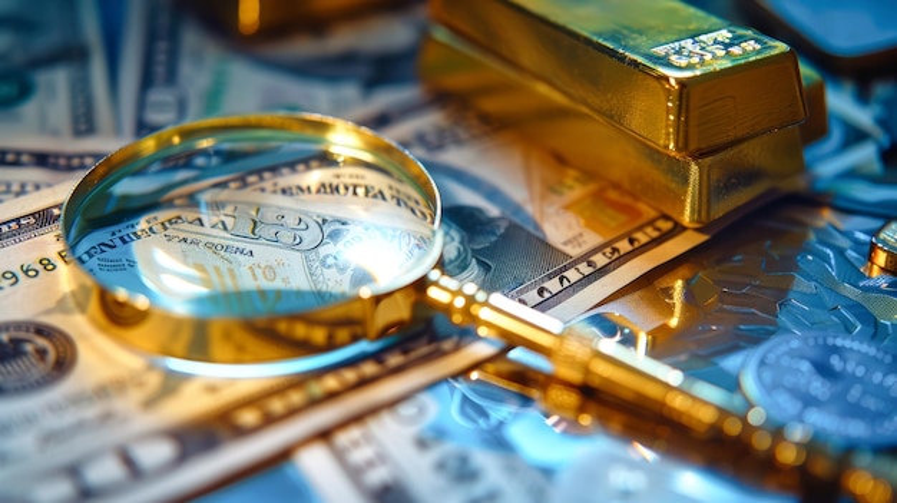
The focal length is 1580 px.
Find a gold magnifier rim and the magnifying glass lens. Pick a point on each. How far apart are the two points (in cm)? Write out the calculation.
Gold magnifier rim: at (258, 328), depth ~ 28.8 cm
Magnifying glass lens: at (252, 217), depth ~ 33.2 cm
Difference in the image plane ~ 2.2 cm
Depth difference = 33.2 - 28.8 = 4.4 cm
Distance = sqrt(difference in the image plane**2 + depth difference**2) = sqrt(2.2**2 + 4.4**2) = 4.9 cm
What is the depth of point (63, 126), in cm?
37.3
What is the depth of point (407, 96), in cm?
39.1
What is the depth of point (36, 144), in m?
0.36
